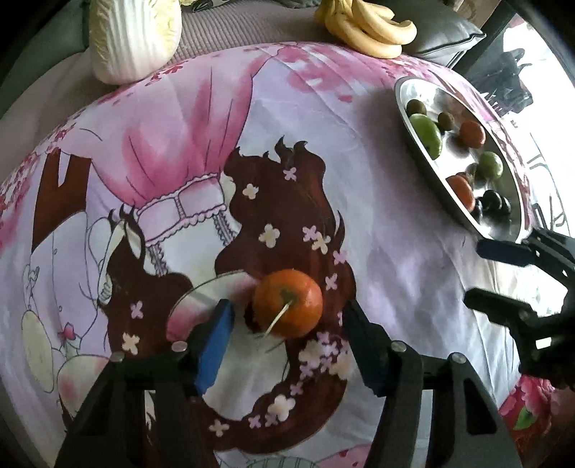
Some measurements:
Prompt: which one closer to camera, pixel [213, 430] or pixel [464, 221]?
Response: Pixel [213, 430]

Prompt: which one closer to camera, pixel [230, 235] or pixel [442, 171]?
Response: Pixel [230, 235]

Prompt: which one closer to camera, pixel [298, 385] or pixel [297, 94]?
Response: Pixel [298, 385]

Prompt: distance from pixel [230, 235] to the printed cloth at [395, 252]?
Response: 11.6 cm

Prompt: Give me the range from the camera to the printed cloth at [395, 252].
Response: 14.7 cm

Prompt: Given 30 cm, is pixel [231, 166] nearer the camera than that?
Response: Yes

